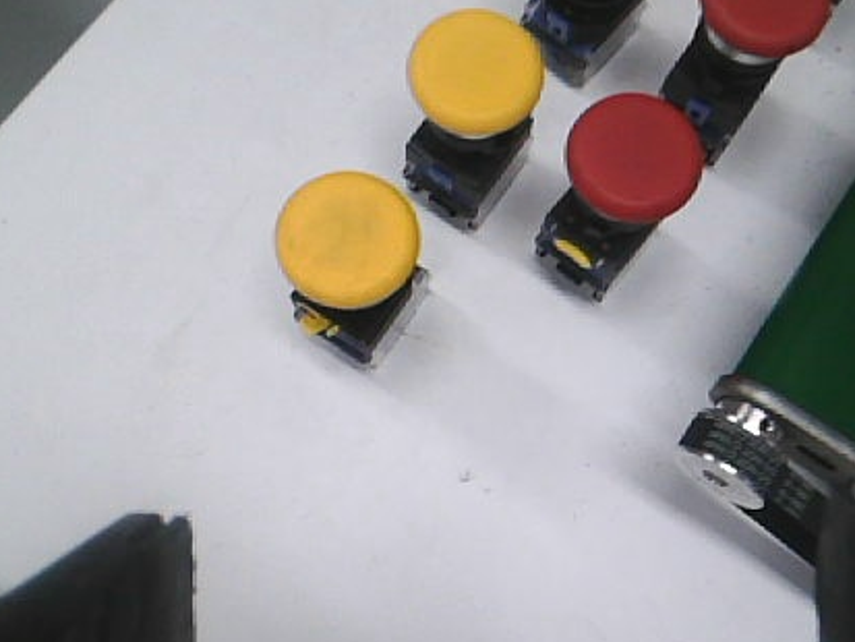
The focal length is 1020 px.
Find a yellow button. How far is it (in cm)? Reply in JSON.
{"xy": [348, 228], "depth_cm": 27.1}
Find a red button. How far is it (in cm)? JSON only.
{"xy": [634, 150], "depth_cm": 28.3}
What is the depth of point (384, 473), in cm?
33.1
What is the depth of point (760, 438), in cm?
27.0
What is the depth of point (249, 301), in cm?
34.3
